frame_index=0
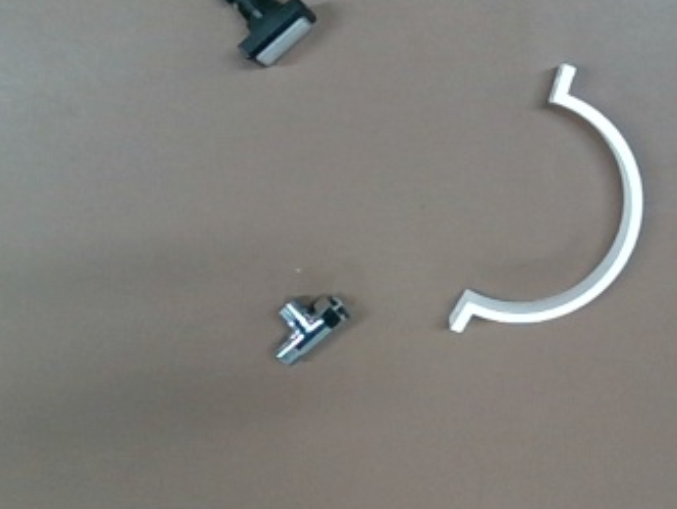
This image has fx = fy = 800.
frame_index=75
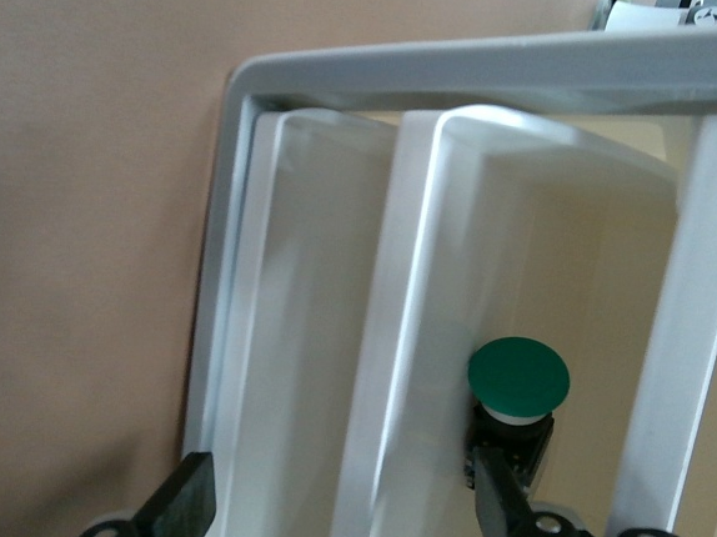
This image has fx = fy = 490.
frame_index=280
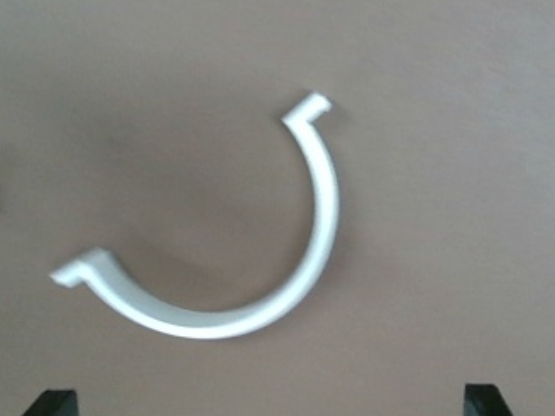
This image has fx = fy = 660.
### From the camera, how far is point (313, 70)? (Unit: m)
Approximately 0.383 m.

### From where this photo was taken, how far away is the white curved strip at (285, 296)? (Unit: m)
Approximately 0.394 m.

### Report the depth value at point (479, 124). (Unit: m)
Approximately 0.377 m.

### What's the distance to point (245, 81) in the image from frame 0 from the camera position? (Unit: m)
Approximately 0.551 m.

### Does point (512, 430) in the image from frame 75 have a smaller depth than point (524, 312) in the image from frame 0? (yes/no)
Yes.

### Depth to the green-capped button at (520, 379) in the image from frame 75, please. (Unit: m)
Approximately 0.182 m.

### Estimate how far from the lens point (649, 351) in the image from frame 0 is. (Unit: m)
Approximately 0.559 m.

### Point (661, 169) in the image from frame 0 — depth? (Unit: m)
Approximately 0.533 m.

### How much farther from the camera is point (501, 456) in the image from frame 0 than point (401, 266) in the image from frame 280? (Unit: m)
0.187 m.

